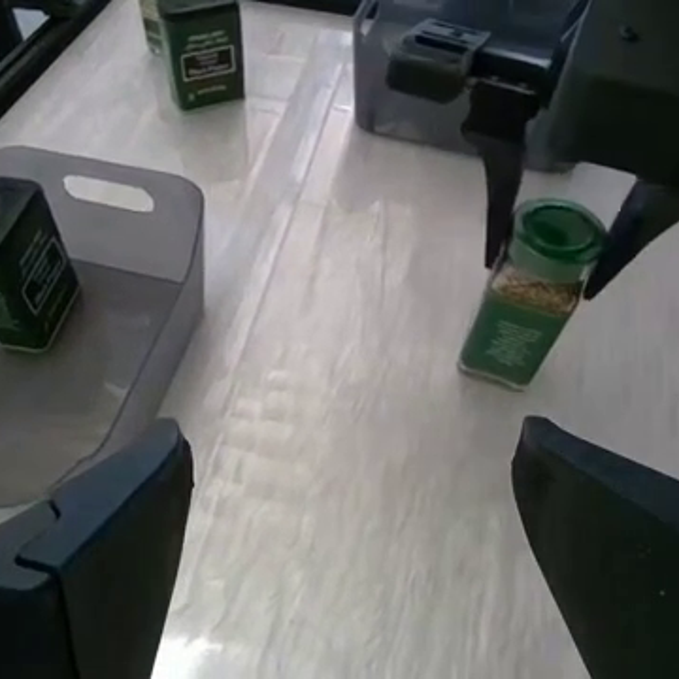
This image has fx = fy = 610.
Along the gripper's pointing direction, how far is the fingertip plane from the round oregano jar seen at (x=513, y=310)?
215 millimetres

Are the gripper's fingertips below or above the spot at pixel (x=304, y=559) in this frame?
above

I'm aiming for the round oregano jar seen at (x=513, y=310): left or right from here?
right

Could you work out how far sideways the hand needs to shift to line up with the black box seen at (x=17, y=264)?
169 millimetres to the left

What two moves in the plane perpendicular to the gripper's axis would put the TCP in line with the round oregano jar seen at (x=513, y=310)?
106 millimetres to the right, 36 millimetres down

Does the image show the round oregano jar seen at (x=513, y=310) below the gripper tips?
no

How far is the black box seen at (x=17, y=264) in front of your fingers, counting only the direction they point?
246 millimetres

